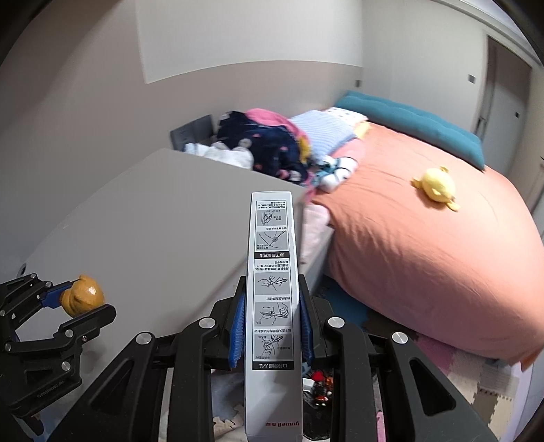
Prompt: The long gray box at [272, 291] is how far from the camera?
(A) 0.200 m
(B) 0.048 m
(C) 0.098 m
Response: (C) 0.098 m

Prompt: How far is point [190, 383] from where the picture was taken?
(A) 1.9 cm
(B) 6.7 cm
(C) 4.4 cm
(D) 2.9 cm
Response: (C) 4.4 cm

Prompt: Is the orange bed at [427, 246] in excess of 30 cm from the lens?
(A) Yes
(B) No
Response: (A) Yes

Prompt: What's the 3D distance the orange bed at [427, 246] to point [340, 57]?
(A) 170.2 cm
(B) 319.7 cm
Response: (A) 170.2 cm

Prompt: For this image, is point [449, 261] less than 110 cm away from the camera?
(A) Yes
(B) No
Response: (A) Yes

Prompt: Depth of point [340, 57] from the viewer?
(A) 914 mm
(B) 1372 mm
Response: (B) 1372 mm

